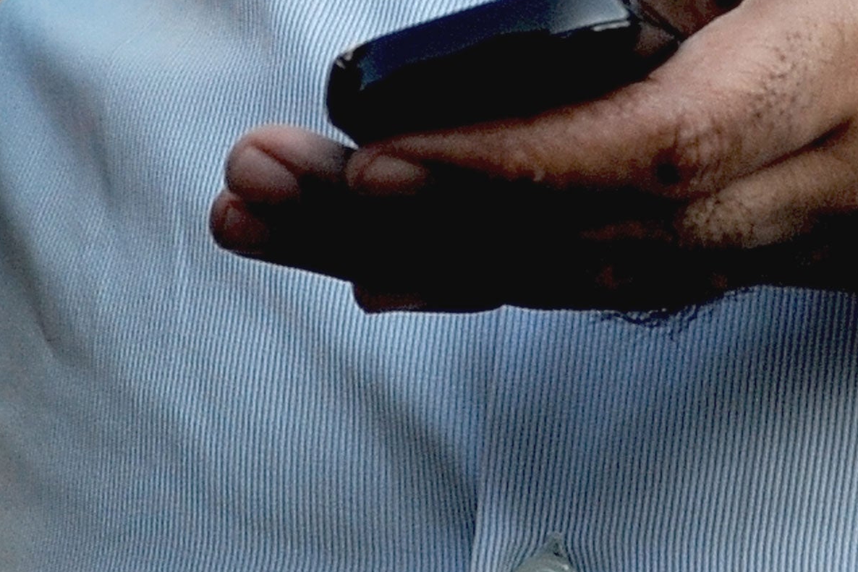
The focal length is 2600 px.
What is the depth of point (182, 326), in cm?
54.7
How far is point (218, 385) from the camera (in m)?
0.54
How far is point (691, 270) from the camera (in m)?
0.44
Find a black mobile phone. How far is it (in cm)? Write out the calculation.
Location: (498, 61)
Edge pixels: (326, 103), (667, 23)
Size in the image = √((667 − 326)² + (103 − 23)²) = 350 px
True size ≈ 5.6 cm
Depth = focal length × true size ÷ size in the image = 2600 × 5.6 ÷ 350 = 41.6 cm
